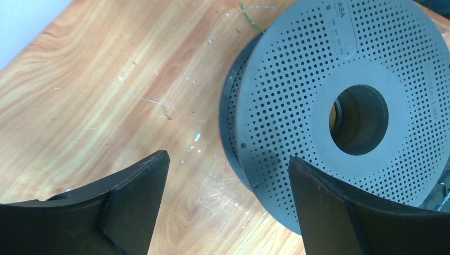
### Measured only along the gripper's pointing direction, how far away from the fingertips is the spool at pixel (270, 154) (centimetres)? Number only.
0.9

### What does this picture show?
A grey spool with many small holes in its round flanges lies on a wood-grain surface, with two dark gripper fingers at the bottom of the view.

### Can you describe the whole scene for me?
A grey perforated spool with a round hole in its center rests on a light brown wood-grain surface. Two black gripper fingers reach in from the bottom edge, and a pale, smooth shape fills the top left corner. A few small thread-like scraps are scattered on the surface.

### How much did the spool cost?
Can't tell from the photo.

